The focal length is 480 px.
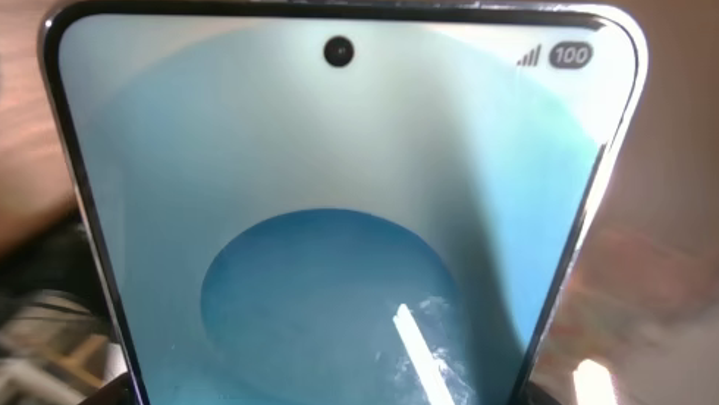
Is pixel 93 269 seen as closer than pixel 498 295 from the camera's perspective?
No

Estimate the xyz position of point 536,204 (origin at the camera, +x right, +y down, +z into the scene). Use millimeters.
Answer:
(23, 0, 64)

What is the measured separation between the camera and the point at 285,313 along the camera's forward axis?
0.071m

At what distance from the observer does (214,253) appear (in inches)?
2.61

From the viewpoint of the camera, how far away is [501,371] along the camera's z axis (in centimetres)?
7.8

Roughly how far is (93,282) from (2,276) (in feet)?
0.245

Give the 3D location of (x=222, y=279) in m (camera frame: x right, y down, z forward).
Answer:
(-0.020, 0.011, 0.068)

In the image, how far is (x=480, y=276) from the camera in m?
0.069

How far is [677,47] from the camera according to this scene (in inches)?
27.50

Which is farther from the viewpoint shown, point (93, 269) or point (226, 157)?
point (93, 269)

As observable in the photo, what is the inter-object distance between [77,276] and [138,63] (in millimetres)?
457

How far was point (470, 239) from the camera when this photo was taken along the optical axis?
0.219 feet

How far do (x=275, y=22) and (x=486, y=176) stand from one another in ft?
0.105

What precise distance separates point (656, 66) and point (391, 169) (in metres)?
0.799

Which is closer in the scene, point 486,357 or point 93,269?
point 486,357

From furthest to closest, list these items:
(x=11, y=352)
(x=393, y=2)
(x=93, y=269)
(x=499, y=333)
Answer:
(x=93, y=269) > (x=11, y=352) > (x=499, y=333) > (x=393, y=2)

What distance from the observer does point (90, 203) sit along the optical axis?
0.063 m

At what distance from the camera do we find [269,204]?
0.063 meters

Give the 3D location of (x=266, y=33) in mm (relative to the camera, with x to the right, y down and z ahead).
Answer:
(-11, -19, 54)

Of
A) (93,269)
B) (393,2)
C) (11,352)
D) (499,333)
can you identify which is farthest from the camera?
(93,269)

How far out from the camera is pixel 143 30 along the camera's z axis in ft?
0.175

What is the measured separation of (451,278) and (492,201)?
0.51 inches
